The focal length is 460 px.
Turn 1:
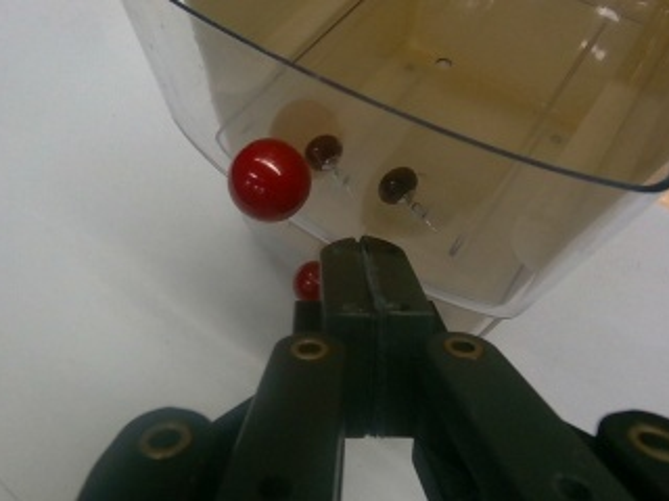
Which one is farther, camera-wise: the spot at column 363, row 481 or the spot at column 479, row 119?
spot at column 479, row 119
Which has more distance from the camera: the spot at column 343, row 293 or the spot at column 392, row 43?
spot at column 392, row 43
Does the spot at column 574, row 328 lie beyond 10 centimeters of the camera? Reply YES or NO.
YES
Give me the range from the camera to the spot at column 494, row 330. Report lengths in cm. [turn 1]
22.4
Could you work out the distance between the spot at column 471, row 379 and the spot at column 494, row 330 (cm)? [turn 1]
16.9
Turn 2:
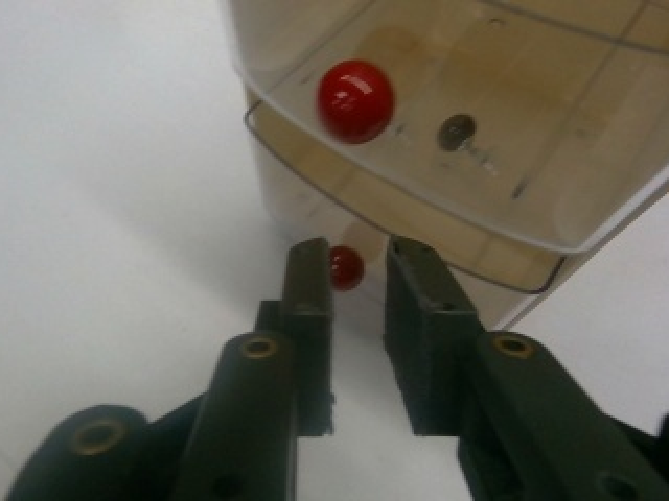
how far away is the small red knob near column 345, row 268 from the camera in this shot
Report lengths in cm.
16.7
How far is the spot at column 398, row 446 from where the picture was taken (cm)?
19.4
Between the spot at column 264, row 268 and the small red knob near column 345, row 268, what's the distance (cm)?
7.6
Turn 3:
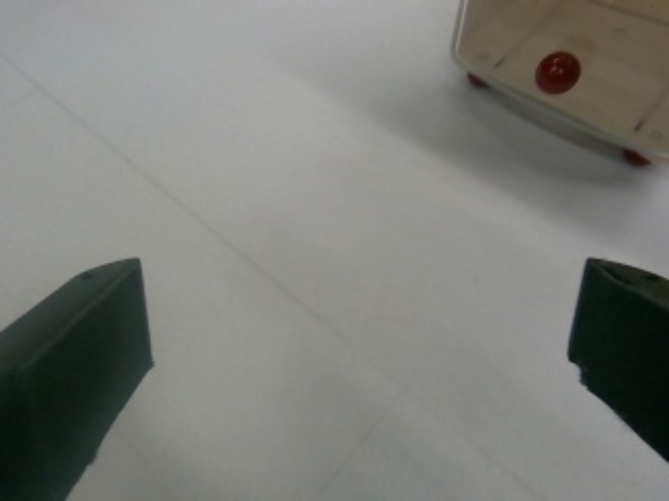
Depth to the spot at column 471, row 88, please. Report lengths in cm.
27.1
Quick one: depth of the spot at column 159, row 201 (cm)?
24.3
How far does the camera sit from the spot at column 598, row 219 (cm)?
22.4
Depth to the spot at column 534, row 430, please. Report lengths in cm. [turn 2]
5.4
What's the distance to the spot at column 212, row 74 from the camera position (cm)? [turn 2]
29.7
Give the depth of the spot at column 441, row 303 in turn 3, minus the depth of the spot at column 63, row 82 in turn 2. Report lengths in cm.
-8.5
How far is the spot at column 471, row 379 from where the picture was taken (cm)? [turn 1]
6.6
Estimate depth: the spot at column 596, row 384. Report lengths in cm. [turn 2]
20.8
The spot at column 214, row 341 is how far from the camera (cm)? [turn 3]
20.3
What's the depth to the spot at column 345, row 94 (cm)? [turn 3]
27.5
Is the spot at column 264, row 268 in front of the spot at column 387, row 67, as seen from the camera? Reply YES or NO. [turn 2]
YES
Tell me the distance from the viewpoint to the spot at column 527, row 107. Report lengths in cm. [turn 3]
26.2
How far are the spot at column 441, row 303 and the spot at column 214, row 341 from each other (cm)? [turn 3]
10.4
